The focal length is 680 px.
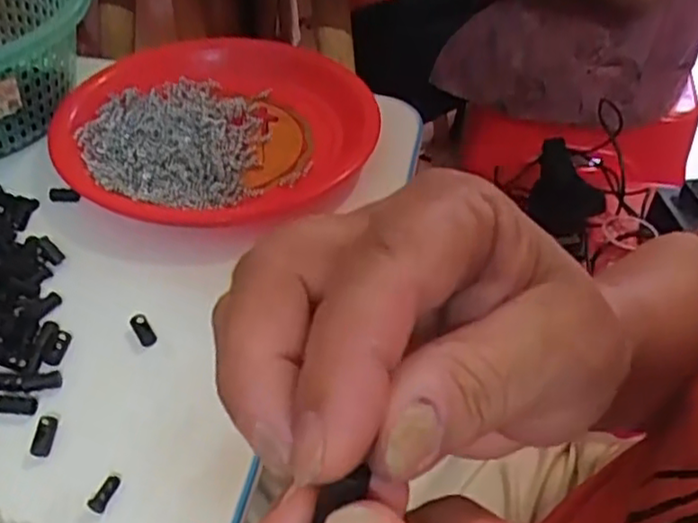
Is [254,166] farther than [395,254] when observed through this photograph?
Yes

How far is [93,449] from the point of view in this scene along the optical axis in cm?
32.5

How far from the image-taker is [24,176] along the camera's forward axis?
1.564 feet

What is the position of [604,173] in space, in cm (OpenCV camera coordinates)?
(32.2, -11.1, 85.6)

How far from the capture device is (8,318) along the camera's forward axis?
1.205 ft

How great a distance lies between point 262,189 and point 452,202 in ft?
1.09

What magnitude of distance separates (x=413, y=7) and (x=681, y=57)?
67.3 cm

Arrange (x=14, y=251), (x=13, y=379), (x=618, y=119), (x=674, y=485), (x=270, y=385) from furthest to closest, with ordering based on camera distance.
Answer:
(x=618, y=119)
(x=14, y=251)
(x=13, y=379)
(x=674, y=485)
(x=270, y=385)

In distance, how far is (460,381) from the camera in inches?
5.42

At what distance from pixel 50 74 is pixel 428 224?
43.2cm

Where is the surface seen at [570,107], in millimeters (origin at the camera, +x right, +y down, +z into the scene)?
(329, -229, 1006)

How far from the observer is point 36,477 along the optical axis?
0.32m

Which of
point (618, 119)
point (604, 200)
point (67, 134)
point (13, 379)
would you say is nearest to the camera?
point (13, 379)

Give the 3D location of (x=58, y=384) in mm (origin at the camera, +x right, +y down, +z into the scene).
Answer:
(-150, 63, 348)

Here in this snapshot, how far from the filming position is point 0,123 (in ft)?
1.54

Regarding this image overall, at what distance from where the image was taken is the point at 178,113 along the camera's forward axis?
52.3 cm

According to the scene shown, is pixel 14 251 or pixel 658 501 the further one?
pixel 14 251

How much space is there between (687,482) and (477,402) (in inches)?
6.59

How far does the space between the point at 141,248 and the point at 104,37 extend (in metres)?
0.46

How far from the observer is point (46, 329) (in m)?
0.37

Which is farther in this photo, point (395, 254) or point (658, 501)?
point (658, 501)

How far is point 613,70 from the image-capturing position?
974mm

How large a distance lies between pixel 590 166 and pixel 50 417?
719mm
